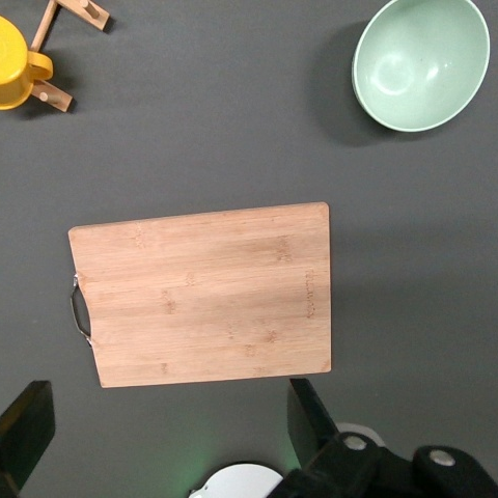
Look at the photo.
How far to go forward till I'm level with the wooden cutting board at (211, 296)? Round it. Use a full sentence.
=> Measured along the approach axis, the fingertips are short of the wooden cutting board at (211, 296) by 37 centimetres.
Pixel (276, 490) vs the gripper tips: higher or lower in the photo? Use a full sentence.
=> In the photo, pixel (276, 490) appears lower than the gripper tips.
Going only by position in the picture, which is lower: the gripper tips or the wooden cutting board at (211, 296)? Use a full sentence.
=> In the picture, the gripper tips appear lower than the wooden cutting board at (211, 296).
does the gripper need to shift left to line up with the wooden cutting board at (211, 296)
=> no
